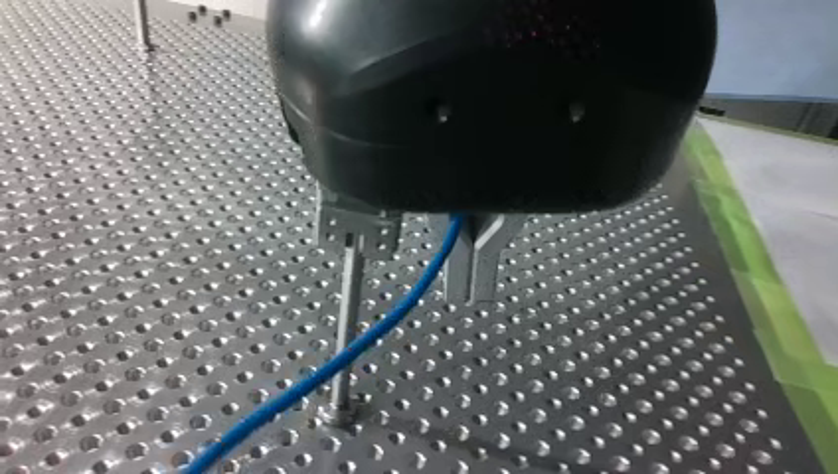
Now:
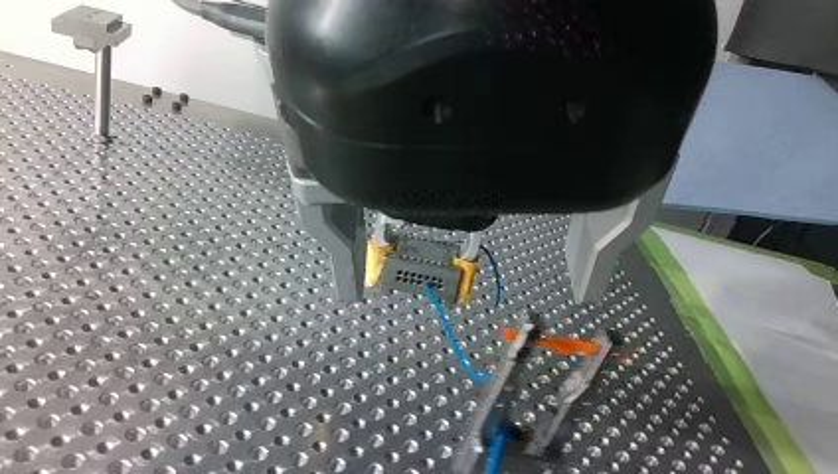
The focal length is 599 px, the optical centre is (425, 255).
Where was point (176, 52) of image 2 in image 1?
out of view
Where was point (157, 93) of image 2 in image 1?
[202, 11]
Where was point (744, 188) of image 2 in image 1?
[811, 73]
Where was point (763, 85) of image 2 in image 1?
out of view
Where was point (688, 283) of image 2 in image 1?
[722, 167]
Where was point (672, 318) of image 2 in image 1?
[690, 197]
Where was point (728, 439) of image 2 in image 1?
[713, 299]
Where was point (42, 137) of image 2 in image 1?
[94, 48]
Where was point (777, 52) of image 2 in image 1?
out of view
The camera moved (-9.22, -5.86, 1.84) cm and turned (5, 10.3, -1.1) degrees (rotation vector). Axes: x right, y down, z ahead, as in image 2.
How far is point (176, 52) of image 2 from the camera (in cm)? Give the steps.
Same point in image 1: out of view, so can't triangulate
Depth ≈ 71.1 cm
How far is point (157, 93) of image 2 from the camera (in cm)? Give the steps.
Same point in image 1: (202, 11)
Lens distortion: small
Corrected for the turn = (202, 11) rotated by (-5, -10.3, 1.1) degrees = (84, 46)
Disparity in x = 84 - 157 = -73 px
Pixels from centre = 84 - 425 = -341 px
Depth = (focal length * move right - pixels from centre * move ahead) / disparity = (599 * (-9.22) - (-341) * 1.84) / (-73) = (-5522.78 - (-627.44)) / (-73) = -4895.34 / (-73) = 67.1 cm
